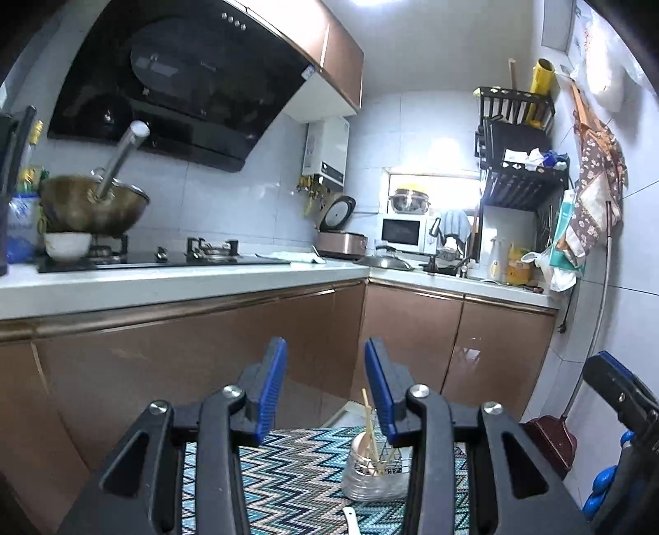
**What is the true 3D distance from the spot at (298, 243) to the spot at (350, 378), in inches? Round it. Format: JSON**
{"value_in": 34}

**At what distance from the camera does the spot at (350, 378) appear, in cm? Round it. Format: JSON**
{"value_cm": 119}

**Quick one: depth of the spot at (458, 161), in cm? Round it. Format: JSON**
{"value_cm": 140}

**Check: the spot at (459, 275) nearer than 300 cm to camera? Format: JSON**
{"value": true}

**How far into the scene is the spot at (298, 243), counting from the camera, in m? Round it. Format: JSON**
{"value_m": 1.59}

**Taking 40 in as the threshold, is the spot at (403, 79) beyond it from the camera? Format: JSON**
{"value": true}

